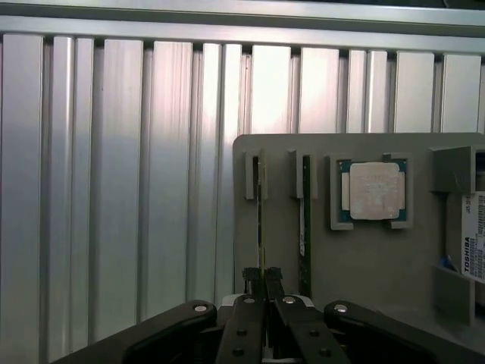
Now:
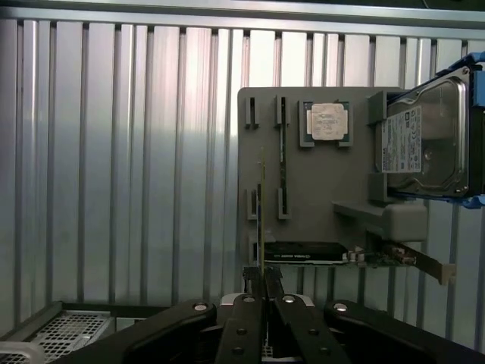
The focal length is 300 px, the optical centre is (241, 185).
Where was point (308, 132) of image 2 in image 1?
[344, 207]
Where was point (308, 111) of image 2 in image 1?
[345, 174]
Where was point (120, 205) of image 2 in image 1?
[54, 314]
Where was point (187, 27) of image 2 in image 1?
[155, 41]
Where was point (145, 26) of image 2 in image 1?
[90, 40]
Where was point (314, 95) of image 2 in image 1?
[353, 146]
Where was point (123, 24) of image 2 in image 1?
[56, 36]
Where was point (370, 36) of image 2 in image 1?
[436, 53]
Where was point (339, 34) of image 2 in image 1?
[389, 51]
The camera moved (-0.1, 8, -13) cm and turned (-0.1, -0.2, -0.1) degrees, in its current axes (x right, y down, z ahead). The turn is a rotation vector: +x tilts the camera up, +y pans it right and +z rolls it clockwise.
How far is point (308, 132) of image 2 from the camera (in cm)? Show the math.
In image 1: (344, 207)
Lens distortion: small
Corrected for the turn = (344, 207) rotated by (0.1, 0.2, 0.1) degrees = (345, 207)
Disparity in y = 207 - 132 = 75 px
Pixels from centre = 207 - 185 = 22 px
Depth = (focal length * move down - pixels from centre * move ahead) / disparity = (300 * 8 - 22 * (-13)) / 75 = (2400 - (-286)) / 75 = 2686 / 75 = 35.8 cm
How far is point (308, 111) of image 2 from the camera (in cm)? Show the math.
In image 1: (345, 174)
Lens distortion: small
Corrected for the turn = (345, 174) rotated by (0.1, 0.2, 0.1) degrees = (346, 174)
Disparity in y = 174 - 111 = 63 px
Pixels from centre = 174 - 185 = -11 px
Depth = (focal length * move down - pixels from centre * move ahead) / disparity = (300 * 8 - (-11) * (-13)) / 63 = (2400 - 143) / 63 = 2257 / 63 = 35.8 cm
